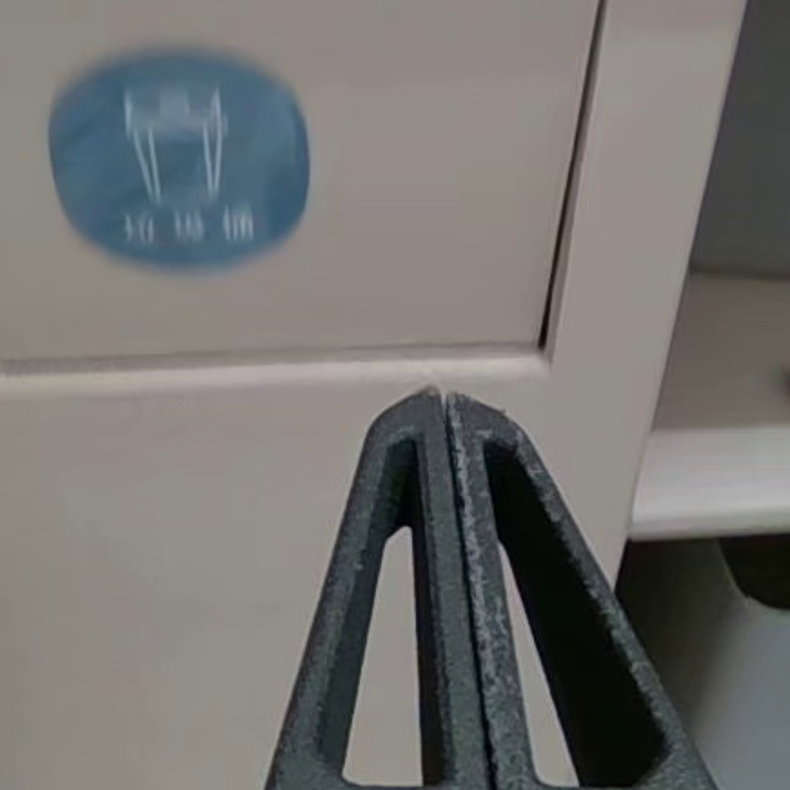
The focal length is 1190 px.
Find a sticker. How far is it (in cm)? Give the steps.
Position in the image: (175, 124)
Edge pixels: (51, 160), (307, 160)
Size in the image = 307 - 51 = 256 px
True size: about 9.8 cm
Distance from the camera = focal length * true size / size in the image = 1190 * 9.8 / 256 = 45.6 cm
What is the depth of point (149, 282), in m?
0.502
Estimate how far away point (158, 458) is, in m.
0.553
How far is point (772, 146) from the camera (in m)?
0.717
